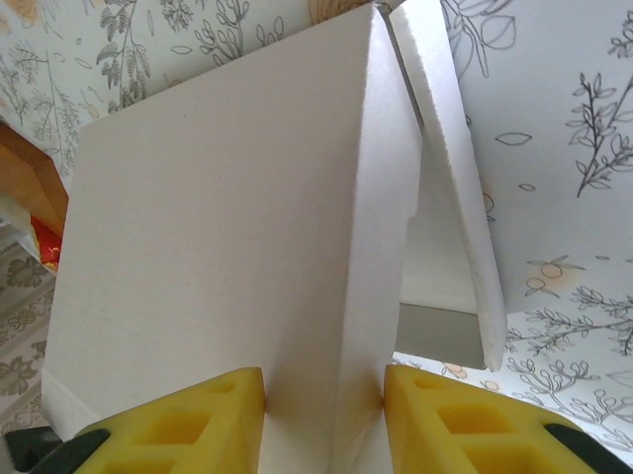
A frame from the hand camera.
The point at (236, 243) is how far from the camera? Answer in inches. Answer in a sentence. The point at (236, 243) lies at roughly 4.4 inches from the camera.
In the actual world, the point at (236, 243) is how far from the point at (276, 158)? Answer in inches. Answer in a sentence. The segment joining the point at (236, 243) and the point at (276, 158) has a length of 1.1 inches.
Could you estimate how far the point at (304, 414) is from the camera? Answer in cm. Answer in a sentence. From where the picture was taken, the point at (304, 414) is about 8.6 centimeters away.
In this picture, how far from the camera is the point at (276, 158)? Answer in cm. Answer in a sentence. Looking through the camera, the point at (276, 158) is about 10.4 centimeters away.
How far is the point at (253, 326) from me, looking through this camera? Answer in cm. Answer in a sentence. From the viewpoint of this photo, the point at (253, 326) is 10.2 centimeters away.
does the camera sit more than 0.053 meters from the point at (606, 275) yes
